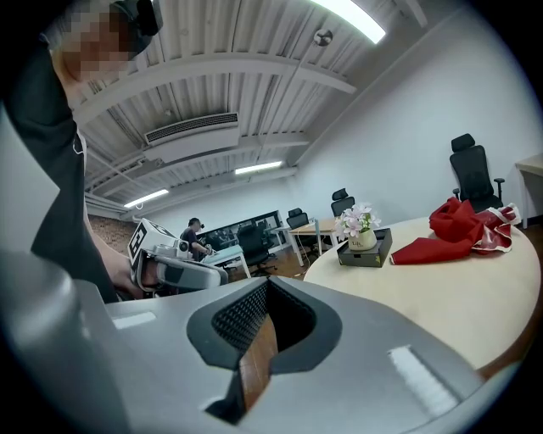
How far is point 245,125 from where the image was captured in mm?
2220

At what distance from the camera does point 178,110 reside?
129.1 centimetres

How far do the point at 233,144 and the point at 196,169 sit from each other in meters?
1.475

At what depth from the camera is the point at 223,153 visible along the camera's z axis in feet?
7.961

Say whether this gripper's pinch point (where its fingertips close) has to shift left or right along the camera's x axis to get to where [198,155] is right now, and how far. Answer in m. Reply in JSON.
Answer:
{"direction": "left", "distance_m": 1.447}

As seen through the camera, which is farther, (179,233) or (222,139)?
(179,233)

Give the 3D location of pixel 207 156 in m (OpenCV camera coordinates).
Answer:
(-1.288, -1.195, 2.281)

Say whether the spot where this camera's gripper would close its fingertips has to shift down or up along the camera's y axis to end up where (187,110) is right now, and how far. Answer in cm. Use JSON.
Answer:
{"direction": "up", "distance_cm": 161.9}

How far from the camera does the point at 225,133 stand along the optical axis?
6.071 ft

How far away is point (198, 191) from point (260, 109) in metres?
2.819

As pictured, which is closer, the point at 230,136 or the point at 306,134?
the point at 230,136

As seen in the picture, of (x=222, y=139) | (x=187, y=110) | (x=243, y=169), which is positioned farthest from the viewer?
(x=243, y=169)

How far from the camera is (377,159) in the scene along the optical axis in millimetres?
1726

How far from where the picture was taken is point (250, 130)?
2.433 m

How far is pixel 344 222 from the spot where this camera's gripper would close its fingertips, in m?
0.486

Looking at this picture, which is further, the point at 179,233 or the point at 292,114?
the point at 179,233

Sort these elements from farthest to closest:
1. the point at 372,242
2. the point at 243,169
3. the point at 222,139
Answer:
the point at 243,169 → the point at 222,139 → the point at 372,242

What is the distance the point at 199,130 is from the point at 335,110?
255.8 cm

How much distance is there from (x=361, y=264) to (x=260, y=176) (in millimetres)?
3757

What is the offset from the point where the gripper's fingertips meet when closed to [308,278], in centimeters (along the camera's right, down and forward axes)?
(18.1, 24.5, 45.4)

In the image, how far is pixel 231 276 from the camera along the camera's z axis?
3010 millimetres

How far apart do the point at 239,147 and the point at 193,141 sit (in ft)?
3.252

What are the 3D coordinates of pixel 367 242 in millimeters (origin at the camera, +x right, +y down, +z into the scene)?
(398, 109, 453)

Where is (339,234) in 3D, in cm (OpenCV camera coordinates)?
(28.5, 7.8, 49.6)

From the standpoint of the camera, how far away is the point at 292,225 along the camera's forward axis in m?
2.890

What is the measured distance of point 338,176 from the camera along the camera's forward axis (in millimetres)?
2701

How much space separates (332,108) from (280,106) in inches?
43.26
